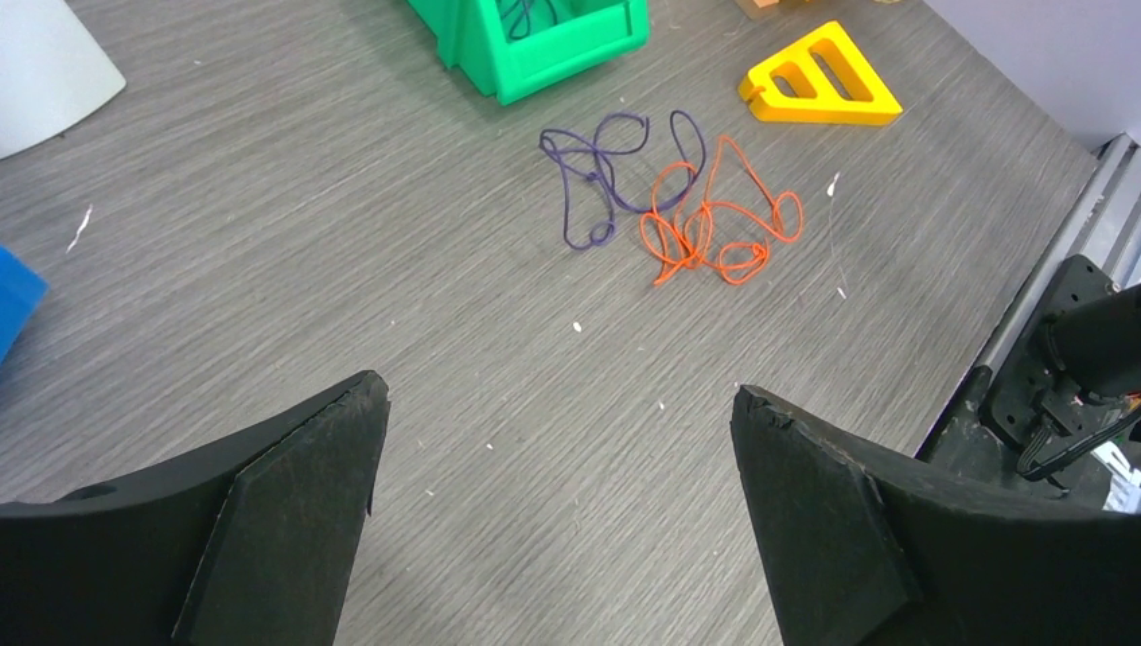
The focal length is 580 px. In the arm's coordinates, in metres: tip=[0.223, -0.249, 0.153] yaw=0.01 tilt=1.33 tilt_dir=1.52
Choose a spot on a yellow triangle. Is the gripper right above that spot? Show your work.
Yellow triangle: at (818, 106)
Spot straight below the gripper: (485, 490)
Error right in the image ≈ 0.223 m
Error up in the image ≈ 0.280 m
Image right, in the arm's axes = (cos(yaw), sin(yaw)) = (cos(0.01), sin(0.01)) = (1.000, 0.010)
Image up, in the arm's axes = (-sin(yaw), cos(yaw)) = (-0.010, 1.000)
Move = error right × image right + error up × image up = 0.223 × (1.000, 0.010) + 0.280 × (-0.010, 1.000) = (0.220, 0.282) m
Goal = tip + move = (0.223, -0.249) + (0.220, 0.282) = (0.443, 0.033) m
Length of the move = √(0.220² + 0.282²) = 0.358 m
Lined up (within 0.02 m)? 0.358 ≥ 0.02, so no
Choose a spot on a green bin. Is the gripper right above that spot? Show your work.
Green bin: at (513, 61)
Spot straight below the gripper: (485, 490)
Error right in the image ≈ -0.007 m (as if seen from straight overhead; perspective puts the point's pixel right of the landing spot)
Error up in the image ≈ 0.223 m
Image right, in the arm's axes = (cos(yaw), sin(yaw)) = (cos(0.01), sin(0.01)) = (1.000, 0.010)
Image up, in the arm's axes = (-sin(yaw), cos(yaw)) = (-0.010, 1.000)
Move = error right × image right + error up × image up = -0.007 × (1.000, 0.010) + 0.223 × (-0.010, 1.000) = (-0.009, 0.223) m
Goal = tip + move = (0.223, -0.249) + (-0.009, 0.223) = (0.214, -0.026) m
Length of the move = √((-0.009)² + 0.223²) = 0.223 m
Lined up (within 0.02 m)? 0.223 ≥ 0.02, so no
